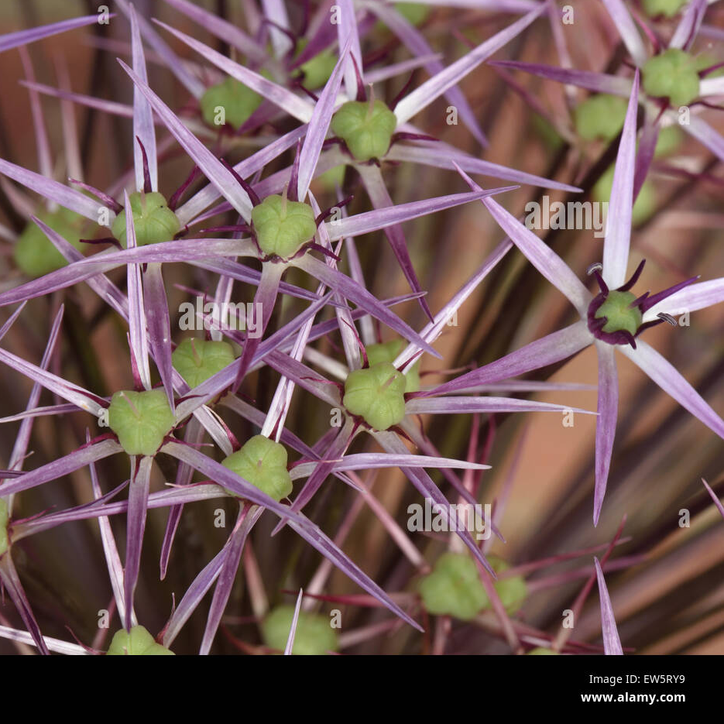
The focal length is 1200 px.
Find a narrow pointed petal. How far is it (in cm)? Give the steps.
Location: (622, 200)
Edge pixels: (612, 286), (639, 70)
Apparent size = √((639 − 612)² + (286 − 70)²) = 218 px
Physical size ≈ 1.6 cm
Distance from the camera = focal length × physical size / apparent size = 1200 × 1.6 / 218 = 8.8 cm
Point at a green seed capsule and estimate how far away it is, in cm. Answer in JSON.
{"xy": [304, 632], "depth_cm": 10.8}
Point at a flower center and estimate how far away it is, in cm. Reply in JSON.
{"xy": [365, 128], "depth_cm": 8.6}
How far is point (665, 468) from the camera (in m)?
0.138
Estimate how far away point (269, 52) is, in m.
0.102
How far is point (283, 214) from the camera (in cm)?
7.9
